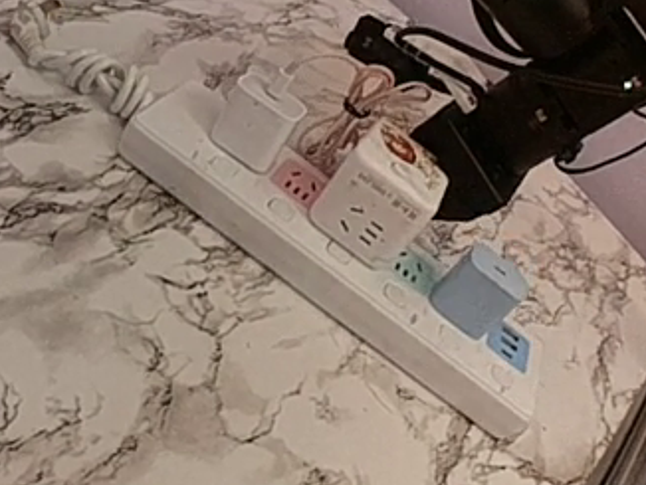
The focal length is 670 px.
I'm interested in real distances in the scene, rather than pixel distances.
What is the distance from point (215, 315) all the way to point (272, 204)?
3.13 inches

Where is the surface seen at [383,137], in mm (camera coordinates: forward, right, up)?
(389, 36, 61)

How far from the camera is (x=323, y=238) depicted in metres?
0.398

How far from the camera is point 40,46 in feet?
1.359

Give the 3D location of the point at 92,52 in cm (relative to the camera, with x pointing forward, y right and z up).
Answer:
(43.7, -16.0, 13.4)

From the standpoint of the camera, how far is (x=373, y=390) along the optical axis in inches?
14.74

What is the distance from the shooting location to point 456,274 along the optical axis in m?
0.409

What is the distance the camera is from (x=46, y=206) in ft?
1.099

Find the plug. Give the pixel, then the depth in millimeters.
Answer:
[381,194], 378 millimeters

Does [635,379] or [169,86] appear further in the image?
[635,379]

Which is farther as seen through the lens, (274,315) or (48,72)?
(48,72)

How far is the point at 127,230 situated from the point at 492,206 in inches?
8.27

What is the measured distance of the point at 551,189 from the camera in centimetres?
71.5

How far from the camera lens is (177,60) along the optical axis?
49.6cm

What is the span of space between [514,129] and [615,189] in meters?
0.470

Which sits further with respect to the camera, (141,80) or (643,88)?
(141,80)

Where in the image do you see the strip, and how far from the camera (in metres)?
(193,149), 0.386 metres

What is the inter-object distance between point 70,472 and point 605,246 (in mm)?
609

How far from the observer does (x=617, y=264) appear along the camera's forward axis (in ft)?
2.238
